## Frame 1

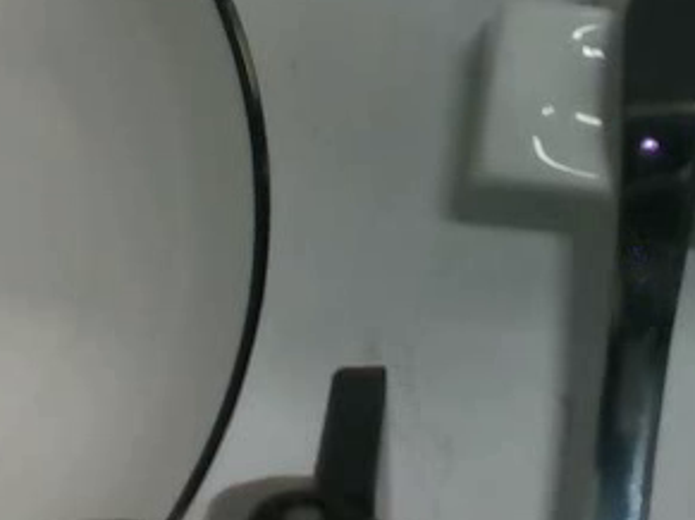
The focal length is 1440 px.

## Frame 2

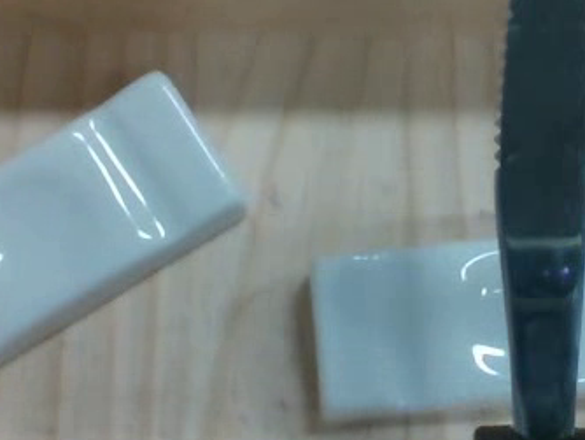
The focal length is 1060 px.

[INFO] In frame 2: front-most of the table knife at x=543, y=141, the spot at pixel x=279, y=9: the table knife at x=543, y=141
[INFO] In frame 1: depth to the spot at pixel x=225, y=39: 9.3 inches
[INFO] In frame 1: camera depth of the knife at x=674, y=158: 8.8 inches
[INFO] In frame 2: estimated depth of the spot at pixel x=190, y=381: 12.0 inches
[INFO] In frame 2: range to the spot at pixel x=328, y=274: 11.3 inches
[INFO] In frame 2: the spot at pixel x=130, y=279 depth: 12.1 inches
